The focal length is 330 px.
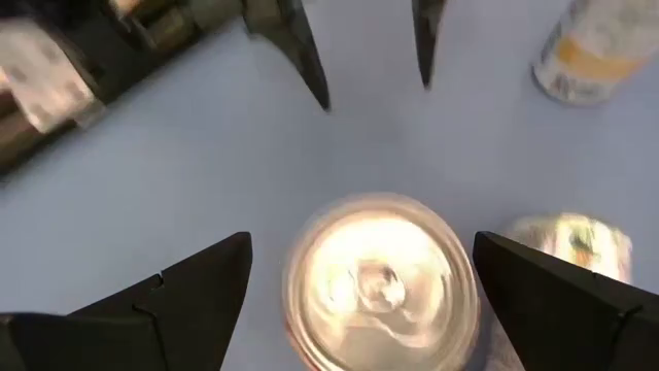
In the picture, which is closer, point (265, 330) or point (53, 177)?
point (265, 330)

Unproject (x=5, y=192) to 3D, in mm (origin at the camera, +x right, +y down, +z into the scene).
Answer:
(-265, 3, 268)

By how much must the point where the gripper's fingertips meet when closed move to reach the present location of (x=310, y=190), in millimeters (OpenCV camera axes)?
(-26, -18, 132)

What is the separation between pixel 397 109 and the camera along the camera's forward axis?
0.261 meters

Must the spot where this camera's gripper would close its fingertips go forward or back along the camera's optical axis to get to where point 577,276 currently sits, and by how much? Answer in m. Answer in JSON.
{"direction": "back", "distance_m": 0.037}

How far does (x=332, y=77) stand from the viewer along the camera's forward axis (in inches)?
11.03

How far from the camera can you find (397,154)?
0.246 m

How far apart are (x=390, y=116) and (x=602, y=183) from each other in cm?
15.1

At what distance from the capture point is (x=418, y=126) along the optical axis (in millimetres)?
253

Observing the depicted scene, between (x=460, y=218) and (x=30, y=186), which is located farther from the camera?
(x=30, y=186)

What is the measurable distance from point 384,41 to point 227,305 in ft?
0.879

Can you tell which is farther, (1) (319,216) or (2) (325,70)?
(2) (325,70)

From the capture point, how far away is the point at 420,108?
0.259 metres

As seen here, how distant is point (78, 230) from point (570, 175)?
0.356 m

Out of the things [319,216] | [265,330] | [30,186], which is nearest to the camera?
[265,330]

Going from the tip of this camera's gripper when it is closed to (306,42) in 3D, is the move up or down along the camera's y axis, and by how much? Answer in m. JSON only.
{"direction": "up", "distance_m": 0.112}

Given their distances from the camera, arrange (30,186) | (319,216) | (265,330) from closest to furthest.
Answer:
(265,330) < (319,216) < (30,186)

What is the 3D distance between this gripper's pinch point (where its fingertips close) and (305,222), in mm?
126

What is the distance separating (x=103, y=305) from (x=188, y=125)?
240mm

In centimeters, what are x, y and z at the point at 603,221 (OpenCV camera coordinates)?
(17.4, 2.1, 21.2)

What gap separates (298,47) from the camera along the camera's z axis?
0.208 meters

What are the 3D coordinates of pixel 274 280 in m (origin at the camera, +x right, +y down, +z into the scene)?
(-0.038, 0.060, 0.218)

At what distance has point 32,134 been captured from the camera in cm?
27.6

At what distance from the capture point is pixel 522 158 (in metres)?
0.235

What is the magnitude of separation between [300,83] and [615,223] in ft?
0.806

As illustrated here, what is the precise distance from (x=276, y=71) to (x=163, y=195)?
138 millimetres

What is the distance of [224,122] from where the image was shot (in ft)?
0.897
